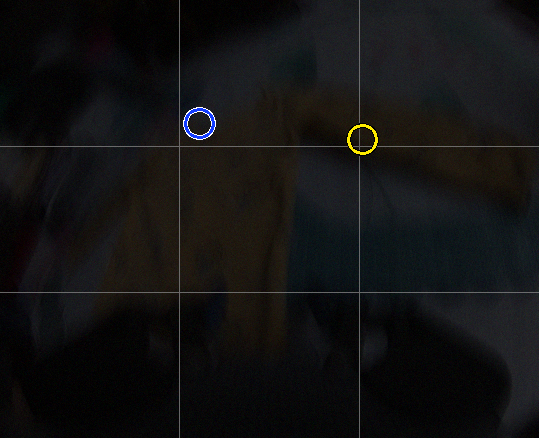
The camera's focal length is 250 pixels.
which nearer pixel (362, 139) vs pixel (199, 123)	pixel (362, 139)
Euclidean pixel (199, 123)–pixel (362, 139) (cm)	30
